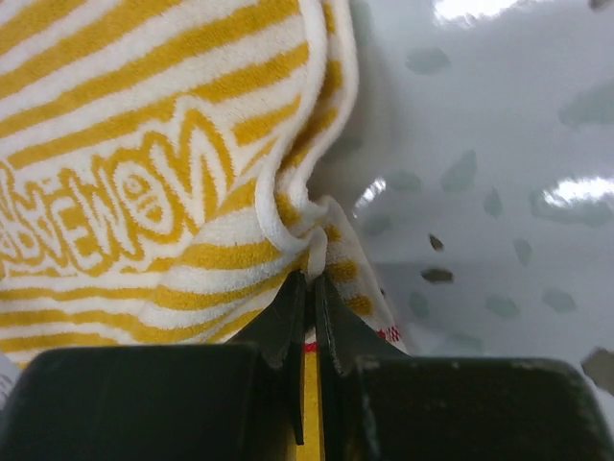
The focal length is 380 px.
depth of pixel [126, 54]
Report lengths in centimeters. The depth is 13.9 cm.
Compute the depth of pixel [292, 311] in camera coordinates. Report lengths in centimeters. The depth is 10.1 cm.
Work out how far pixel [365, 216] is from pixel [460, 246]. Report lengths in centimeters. Close to 3.3 cm.
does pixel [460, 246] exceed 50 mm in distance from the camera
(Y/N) Y.
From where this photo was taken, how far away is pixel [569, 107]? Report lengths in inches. Approximately 3.8 in.
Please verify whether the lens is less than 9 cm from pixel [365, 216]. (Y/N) N.
